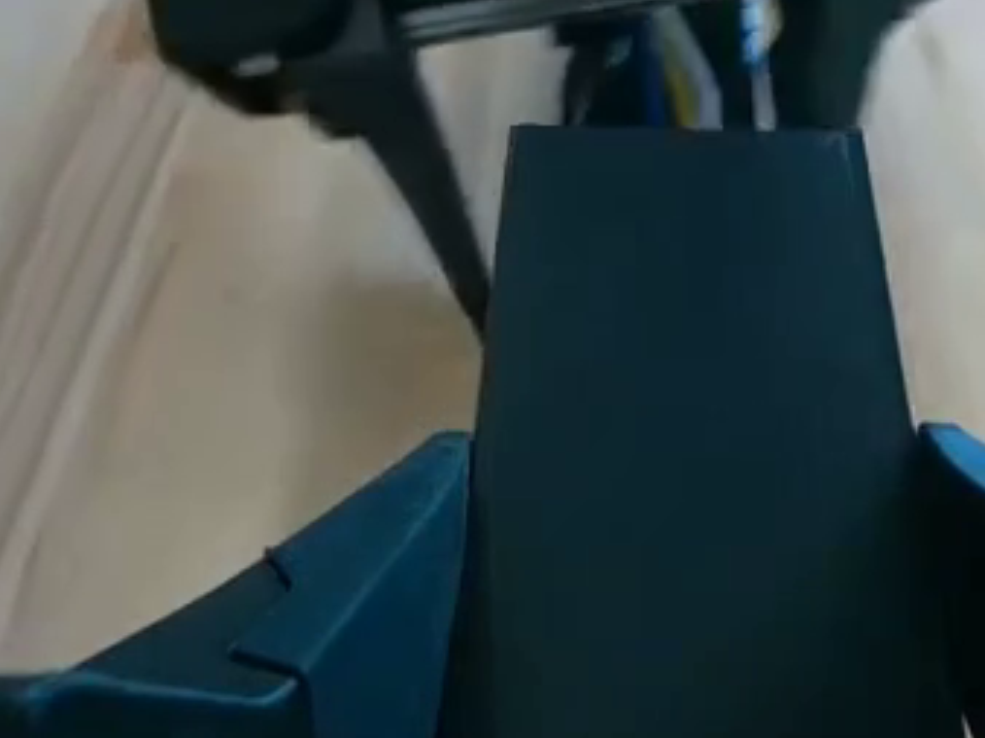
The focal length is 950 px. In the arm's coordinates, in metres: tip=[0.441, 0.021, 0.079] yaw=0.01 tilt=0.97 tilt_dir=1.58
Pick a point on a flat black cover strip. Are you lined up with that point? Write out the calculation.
Flat black cover strip: pixel (692, 471)
Spot straight below the gripper: (724, 487)
Offset right in the image ≈ -0.005 m
Offset up in the image ≈ -0.004 m
Image right, in the arm's axes = (cos(yaw), sin(yaw)) = (cos(0.01), sin(0.01)) = (1.000, 0.010)
Image up, in the arm's axes = (-sin(yaw), cos(yaw)) = (-0.010, 1.000)
Move = offset right · image right + offset up · image up = -0.005 · (1.000, 0.010) + (-0.004) · (-0.010, 1.000) = (-0.005, -0.004) m
Target = tip + move = (0.441, 0.021) + (-0.005, -0.004) = (0.436, 0.017) m
Distance to move = √((-0.005)² + (-0.004)²) = 0.006 m
Lined up (within 0.02 m)? 0.006 < 0.02, so yes
